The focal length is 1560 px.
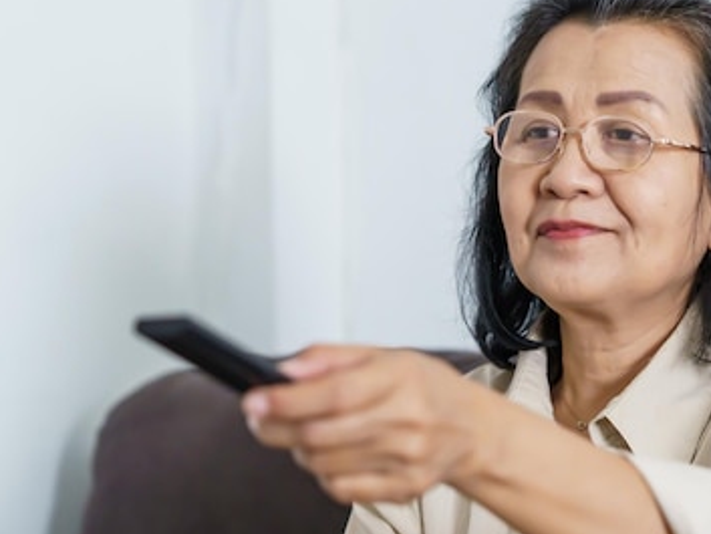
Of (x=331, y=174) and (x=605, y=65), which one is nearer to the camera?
(x=605, y=65)

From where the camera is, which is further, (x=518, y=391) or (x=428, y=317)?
(x=428, y=317)

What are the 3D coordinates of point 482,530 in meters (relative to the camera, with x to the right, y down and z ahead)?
(0.11, 0.23, 1.35)

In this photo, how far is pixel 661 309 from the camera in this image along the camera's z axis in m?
1.40

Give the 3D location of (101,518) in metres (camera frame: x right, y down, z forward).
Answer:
(-0.32, 0.32, 1.99)

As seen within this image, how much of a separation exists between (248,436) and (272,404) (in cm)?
111

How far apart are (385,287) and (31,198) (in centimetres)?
52

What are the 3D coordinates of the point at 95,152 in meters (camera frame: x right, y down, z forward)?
(-0.37, -0.17, 2.26)

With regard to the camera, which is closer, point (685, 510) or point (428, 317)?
point (685, 510)

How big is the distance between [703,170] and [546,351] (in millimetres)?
257

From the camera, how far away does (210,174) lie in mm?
2420

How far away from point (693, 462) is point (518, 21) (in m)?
0.48

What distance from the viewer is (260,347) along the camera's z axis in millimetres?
2361

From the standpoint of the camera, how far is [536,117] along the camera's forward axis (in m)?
1.38

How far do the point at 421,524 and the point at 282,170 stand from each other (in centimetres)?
98

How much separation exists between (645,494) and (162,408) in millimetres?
1157

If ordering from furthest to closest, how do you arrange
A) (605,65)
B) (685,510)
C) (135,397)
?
(135,397) → (605,65) → (685,510)

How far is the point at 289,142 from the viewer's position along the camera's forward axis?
2287 mm

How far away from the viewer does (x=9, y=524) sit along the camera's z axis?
2127 mm

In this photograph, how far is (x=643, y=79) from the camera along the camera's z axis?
52.9 inches

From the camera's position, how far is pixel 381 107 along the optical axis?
2294mm

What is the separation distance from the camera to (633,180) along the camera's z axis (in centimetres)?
132

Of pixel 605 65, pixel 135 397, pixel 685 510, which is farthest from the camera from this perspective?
pixel 135 397
